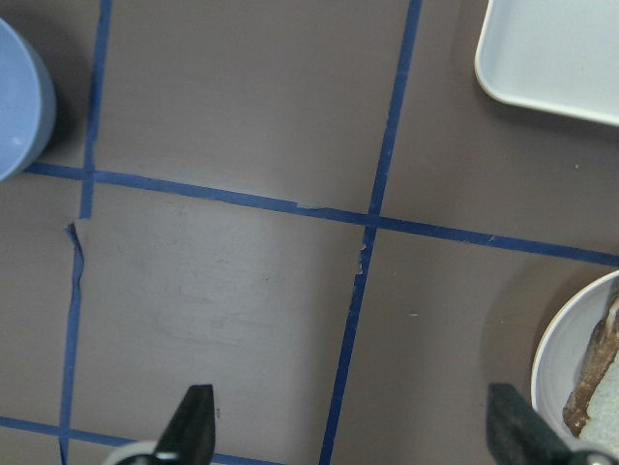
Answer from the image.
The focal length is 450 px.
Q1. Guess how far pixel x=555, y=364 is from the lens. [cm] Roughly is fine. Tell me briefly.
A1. The distance between the lens and pixel x=555, y=364 is 39 cm.

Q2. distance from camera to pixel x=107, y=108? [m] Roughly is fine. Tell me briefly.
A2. Pixel x=107, y=108 appears at a camera distance of 0.37 m.

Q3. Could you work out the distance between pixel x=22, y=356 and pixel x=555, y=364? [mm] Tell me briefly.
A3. In the real scene, pixel x=22, y=356 and pixel x=555, y=364 are separated by 473 mm, point to point.

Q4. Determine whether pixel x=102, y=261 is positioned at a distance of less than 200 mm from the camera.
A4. nope

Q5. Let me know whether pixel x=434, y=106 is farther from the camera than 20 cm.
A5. yep

